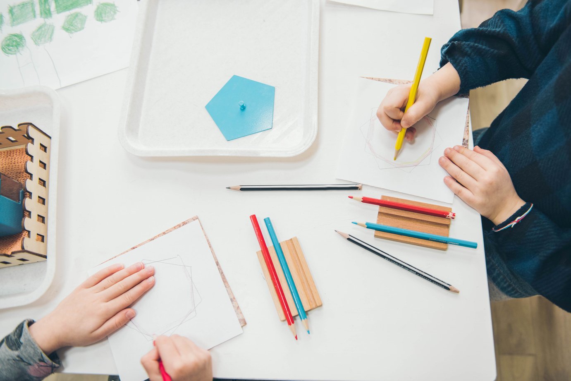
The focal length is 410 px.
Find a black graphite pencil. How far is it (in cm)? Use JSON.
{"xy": [297, 187], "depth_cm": 53.8}
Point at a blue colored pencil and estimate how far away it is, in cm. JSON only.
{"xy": [416, 235], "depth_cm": 50.7}
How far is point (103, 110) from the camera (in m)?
0.59
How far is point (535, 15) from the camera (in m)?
0.53
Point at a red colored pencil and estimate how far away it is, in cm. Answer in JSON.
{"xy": [273, 274], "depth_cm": 50.7}
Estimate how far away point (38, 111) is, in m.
0.60
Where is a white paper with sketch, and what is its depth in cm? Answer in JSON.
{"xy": [412, 156], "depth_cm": 54.2}
